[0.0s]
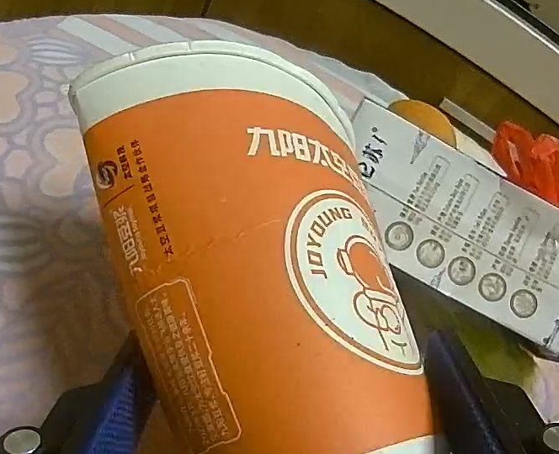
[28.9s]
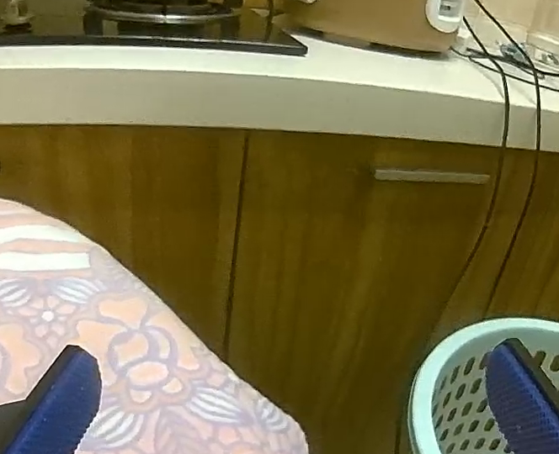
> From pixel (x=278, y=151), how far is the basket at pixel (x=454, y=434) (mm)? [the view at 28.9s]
331 mm
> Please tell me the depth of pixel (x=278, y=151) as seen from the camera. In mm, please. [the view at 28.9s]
475 mm
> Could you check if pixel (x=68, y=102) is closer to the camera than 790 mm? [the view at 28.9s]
yep
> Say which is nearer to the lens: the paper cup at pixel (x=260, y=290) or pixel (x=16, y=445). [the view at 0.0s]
pixel (x=16, y=445)
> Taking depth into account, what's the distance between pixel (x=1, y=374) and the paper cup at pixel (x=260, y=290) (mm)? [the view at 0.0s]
85 mm
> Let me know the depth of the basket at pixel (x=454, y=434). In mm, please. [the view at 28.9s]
472 mm
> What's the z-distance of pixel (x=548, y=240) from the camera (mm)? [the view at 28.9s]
626 mm
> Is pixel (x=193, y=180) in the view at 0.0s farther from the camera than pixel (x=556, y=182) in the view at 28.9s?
nope
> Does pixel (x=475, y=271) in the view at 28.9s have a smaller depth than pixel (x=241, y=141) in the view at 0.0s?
nope
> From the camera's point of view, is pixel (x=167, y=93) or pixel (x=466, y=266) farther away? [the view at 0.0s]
pixel (x=466, y=266)
